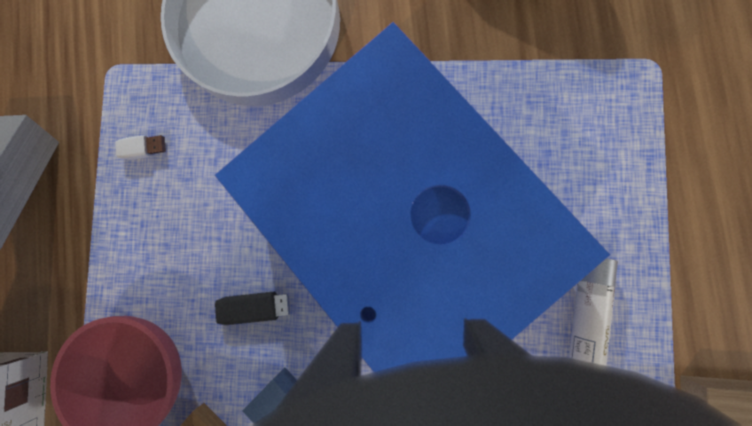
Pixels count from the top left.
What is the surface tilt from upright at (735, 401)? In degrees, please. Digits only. 90
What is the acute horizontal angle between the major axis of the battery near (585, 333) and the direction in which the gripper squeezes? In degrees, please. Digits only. 79
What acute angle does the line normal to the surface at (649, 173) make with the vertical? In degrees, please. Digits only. 0
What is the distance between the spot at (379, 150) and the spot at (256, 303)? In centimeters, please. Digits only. 13.9
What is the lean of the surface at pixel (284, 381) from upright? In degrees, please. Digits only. 0
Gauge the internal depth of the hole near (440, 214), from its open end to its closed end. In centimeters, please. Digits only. 0.7
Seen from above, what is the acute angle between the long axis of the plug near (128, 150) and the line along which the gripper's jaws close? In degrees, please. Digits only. 6
